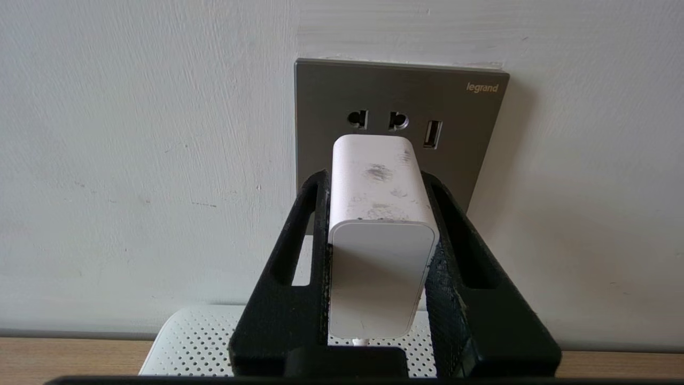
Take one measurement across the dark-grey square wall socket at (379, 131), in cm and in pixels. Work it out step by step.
Physical span: about 8.2 cm
Edges: (295, 125), (489, 141)
Span in pixels = sqrt((489 - 295)^2 + (141 - 125)^2) = 195 px
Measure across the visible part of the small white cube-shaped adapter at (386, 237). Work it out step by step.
Physical span: about 2.7 cm
Edges: (328, 235), (438, 239)
Span in pixels = sqrt((438 - 328)^2 + (239 - 235)^2) = 110 px
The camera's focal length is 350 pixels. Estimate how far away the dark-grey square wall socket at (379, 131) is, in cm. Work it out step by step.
Depth = focal length * physical span / span in pixels = 350 * 8.2 / 195 = 14.7 cm
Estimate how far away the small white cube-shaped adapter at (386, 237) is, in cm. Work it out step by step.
Depth = focal length * physical span / span in pixels = 350 * 2.7 / 110 = 8.6 cm
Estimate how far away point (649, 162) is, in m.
0.163
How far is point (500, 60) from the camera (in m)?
0.136
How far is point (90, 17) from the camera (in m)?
0.130
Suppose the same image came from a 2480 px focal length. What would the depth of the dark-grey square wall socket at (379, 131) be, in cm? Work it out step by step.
Depth = focal length * physical span / span in pixels = 2480 * 8.2 / 195 = 104.3 cm
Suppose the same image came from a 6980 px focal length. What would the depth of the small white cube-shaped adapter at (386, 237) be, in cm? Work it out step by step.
Depth = focal length * physical span / span in pixels = 6980 * 2.7 / 110 = 171.3 cm
